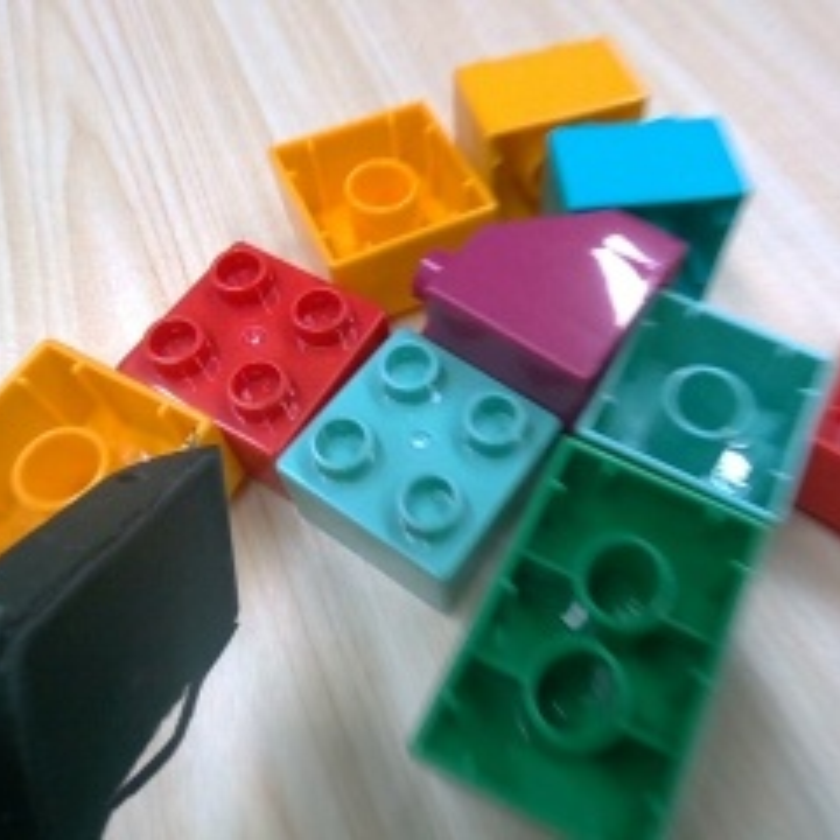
In this image, the depth of the green brick near 607,638 is roughly 10cm.
The purple sloped brick near 547,299 is roughly 3cm across.
The vector from the light blue brick near 414,460 to the purple sloped brick near 547,299 has a length of 3cm.
